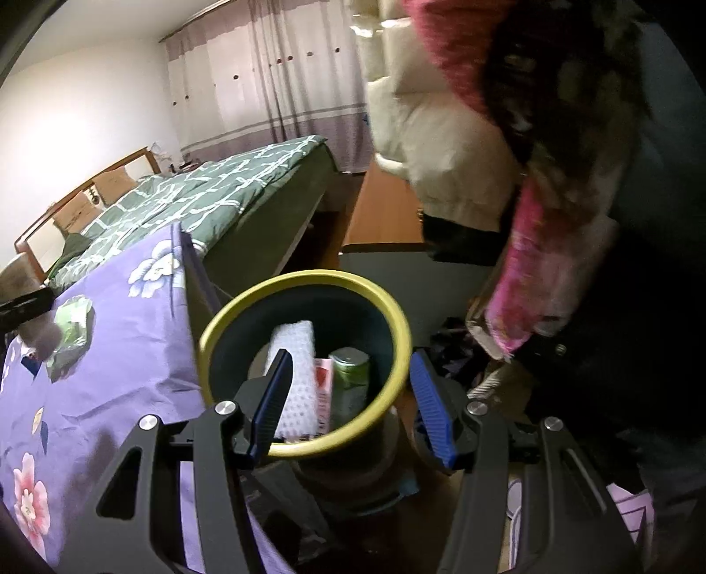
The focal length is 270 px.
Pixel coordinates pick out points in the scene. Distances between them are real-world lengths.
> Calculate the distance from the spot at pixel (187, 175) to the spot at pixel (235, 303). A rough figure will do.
2.3 m.
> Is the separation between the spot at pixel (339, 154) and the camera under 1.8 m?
Nope.
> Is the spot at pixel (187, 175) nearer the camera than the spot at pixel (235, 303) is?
Nope.
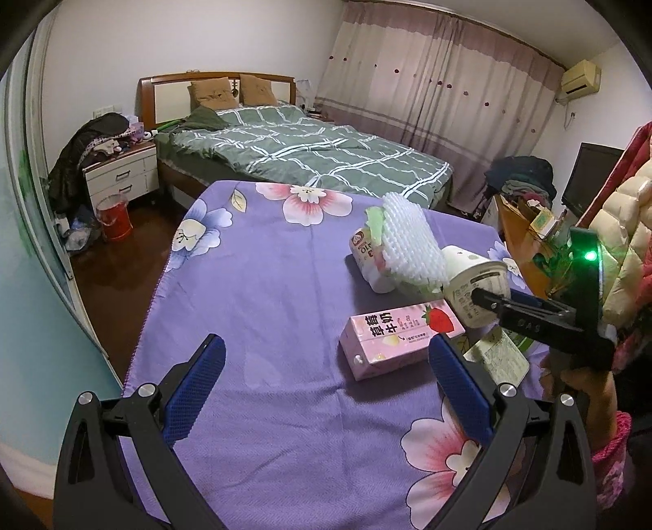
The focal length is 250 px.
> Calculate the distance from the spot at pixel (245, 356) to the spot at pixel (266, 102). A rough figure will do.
2.7 m.
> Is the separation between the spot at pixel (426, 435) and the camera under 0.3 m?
Yep.
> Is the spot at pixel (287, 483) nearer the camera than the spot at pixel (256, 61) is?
Yep.
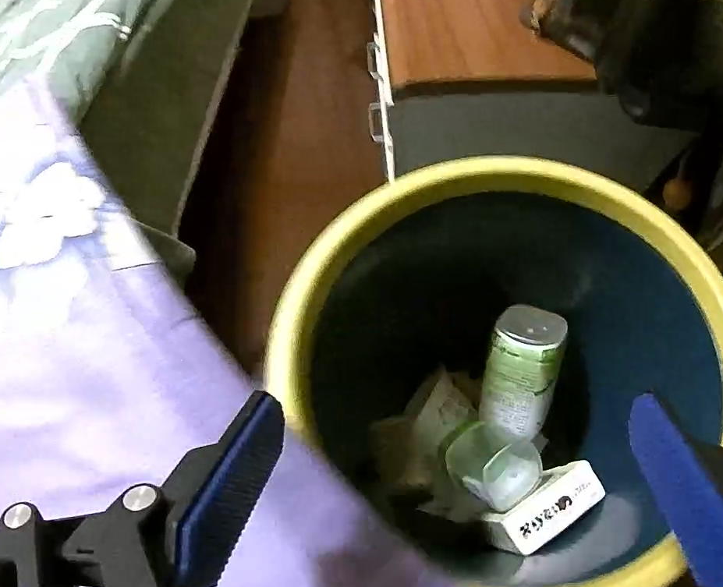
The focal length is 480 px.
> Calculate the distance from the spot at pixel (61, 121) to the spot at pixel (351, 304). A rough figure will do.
0.2 m.
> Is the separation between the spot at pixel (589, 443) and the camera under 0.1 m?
Nope.
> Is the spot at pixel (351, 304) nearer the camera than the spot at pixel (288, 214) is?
Yep.
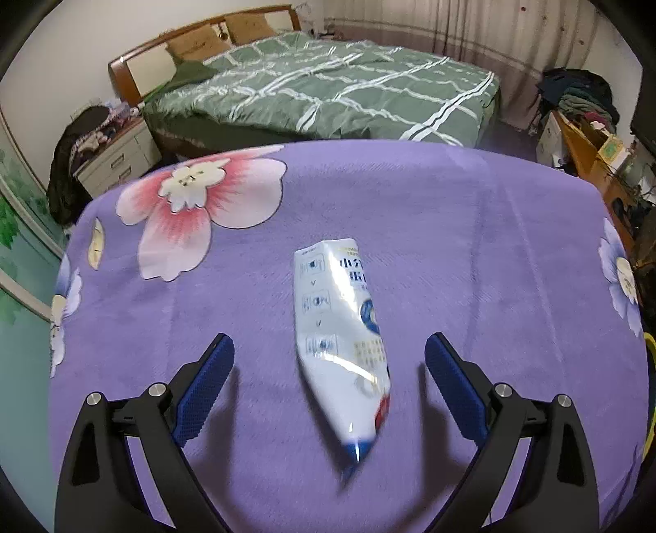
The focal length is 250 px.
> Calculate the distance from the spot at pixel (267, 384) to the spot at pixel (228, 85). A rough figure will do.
1.3 m.
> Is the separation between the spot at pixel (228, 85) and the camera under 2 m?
Yep.
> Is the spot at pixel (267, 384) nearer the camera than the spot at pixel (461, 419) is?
Nope.
